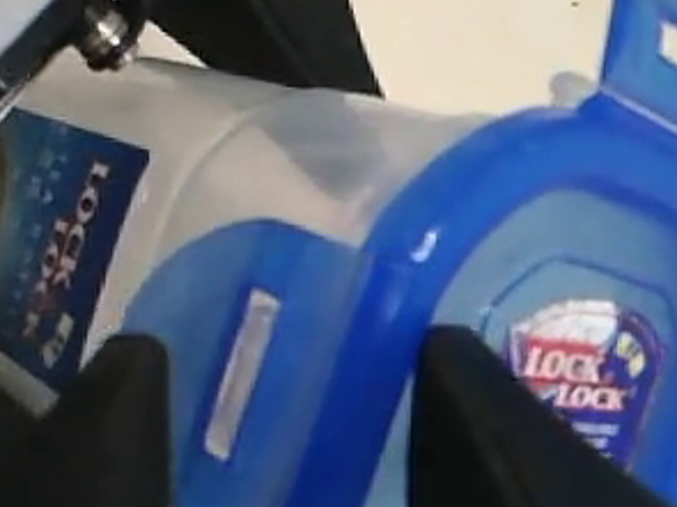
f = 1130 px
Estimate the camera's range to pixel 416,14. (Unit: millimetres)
326 mm
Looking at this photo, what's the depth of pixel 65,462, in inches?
3.5 in
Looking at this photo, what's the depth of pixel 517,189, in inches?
4.7 in
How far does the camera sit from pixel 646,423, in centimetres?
14.7 cm
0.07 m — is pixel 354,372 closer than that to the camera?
No
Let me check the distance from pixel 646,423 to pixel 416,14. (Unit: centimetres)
20.1 cm
